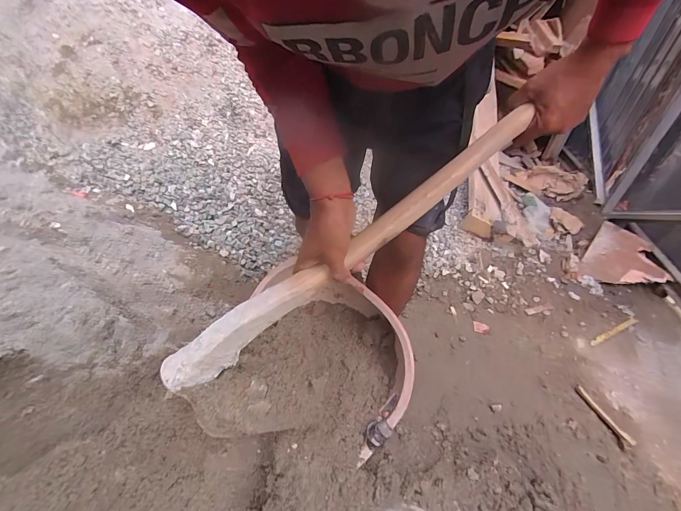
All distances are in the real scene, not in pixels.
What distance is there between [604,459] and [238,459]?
3.078ft

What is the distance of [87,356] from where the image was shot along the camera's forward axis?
57.2 cm

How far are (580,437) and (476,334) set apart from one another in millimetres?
366

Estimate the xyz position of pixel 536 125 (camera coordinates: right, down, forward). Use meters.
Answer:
(0.276, -0.184, 0.464)

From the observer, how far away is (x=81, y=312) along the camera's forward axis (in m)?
0.57

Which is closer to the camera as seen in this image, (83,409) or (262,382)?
(262,382)

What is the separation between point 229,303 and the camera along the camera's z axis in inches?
36.40

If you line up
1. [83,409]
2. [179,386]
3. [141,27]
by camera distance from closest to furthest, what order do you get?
[179,386] → [83,409] → [141,27]

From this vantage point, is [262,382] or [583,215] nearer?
[262,382]

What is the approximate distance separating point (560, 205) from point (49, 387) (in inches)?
76.46

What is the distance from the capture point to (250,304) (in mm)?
454

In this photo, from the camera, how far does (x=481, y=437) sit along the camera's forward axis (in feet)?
2.65

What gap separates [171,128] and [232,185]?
31.6 centimetres

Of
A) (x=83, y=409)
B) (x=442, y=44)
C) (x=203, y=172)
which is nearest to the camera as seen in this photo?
(x=442, y=44)

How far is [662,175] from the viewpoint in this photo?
4.560ft

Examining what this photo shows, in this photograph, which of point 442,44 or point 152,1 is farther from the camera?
point 152,1

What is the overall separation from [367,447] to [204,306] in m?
0.53

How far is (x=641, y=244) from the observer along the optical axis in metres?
1.39

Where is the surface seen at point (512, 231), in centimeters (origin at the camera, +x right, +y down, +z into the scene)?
(67.1, -9.3, 128.5)

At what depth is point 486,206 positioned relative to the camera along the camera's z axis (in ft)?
4.30

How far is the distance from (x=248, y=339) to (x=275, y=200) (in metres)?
0.79

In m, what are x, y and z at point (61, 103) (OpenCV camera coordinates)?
(-0.955, -0.520, 1.128)

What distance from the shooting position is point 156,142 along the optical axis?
1162 millimetres
